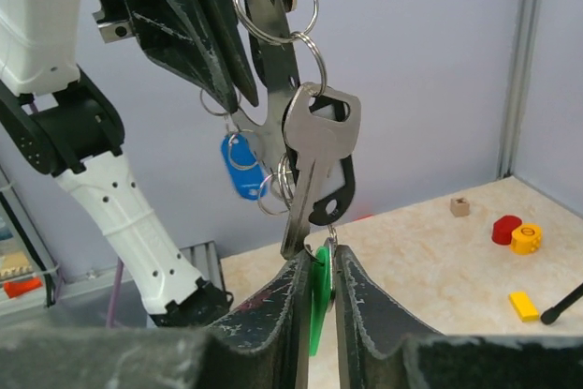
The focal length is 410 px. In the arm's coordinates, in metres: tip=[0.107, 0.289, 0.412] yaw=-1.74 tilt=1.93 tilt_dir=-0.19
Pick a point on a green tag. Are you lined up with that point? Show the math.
Green tag: pixel (319, 269)
Spot straight below the gripper: (324, 255)
Offset right in the picture ≈ -0.001 m
Offset up in the picture ≈ -0.013 m
Picture right, in the arm's axes = (cos(yaw), sin(yaw)) = (cos(-1.74), sin(-1.74)) = (-0.168, -0.986)
Picture up, in the arm's axes = (-sin(yaw), cos(yaw)) = (0.986, -0.168)
Move = offset right * picture right + offset up * picture up = -0.001 * (-0.168, -0.986) + (-0.013) * (0.986, -0.168) = (-0.013, 0.003) m
Target = tip + move = (0.107, 0.289) + (-0.013, 0.003) = (0.094, 0.292) m
Distance to move = sqrt((-0.013)^2 + 0.003^2) = 0.013 m
Lined up (within 0.02 m)? 0.013 < 0.02, so yes
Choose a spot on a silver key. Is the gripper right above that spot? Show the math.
Silver key: pixel (322, 138)
Spot straight below the gripper: (324, 255)
Offset right in the picture ≈ 0.003 m
Offset up in the picture ≈ -0.006 m (as if seen from straight overhead; perspective puts the point's pixel above the landing spot)
Picture right, in the arm's axes = (cos(yaw), sin(yaw)) = (cos(-1.74), sin(-1.74)) = (-0.168, -0.986)
Picture up, in the arm's axes = (-sin(yaw), cos(yaw)) = (0.986, -0.168)
Move = offset right * picture right + offset up * picture up = 0.003 * (-0.168, -0.986) + (-0.006) * (0.986, -0.168) = (-0.006, -0.002) m
Target = tip + move = (0.107, 0.289) + (-0.006, -0.002) = (0.101, 0.287) m
Distance to move = sqrt((-0.006)^2 + (-0.002)^2) = 0.006 m
Lined up (within 0.02 m)? 0.006 < 0.02, so yes
